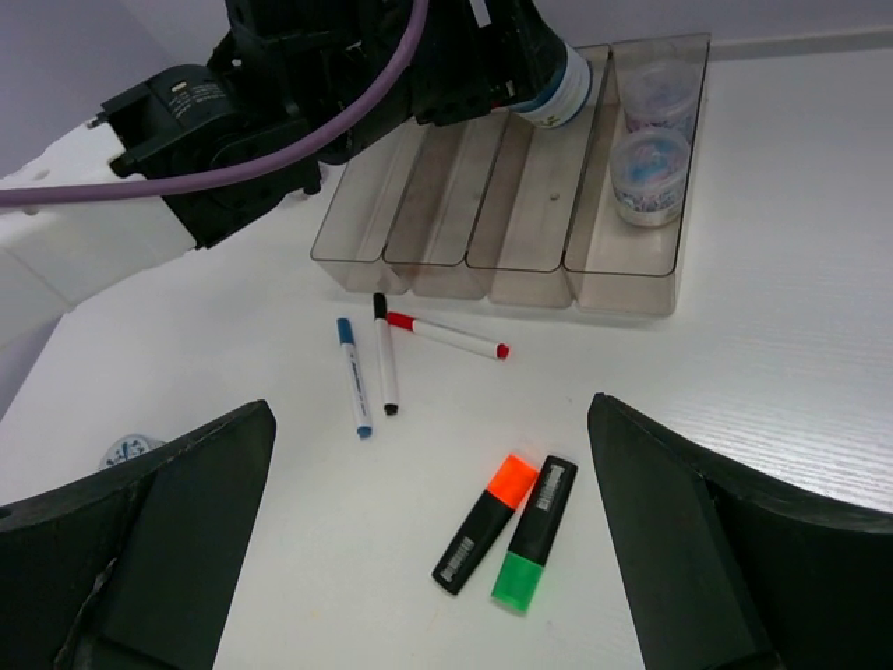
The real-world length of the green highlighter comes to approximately 4.1 inches.
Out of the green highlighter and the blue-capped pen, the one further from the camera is the blue-capped pen.
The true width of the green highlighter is 1.0 inches.
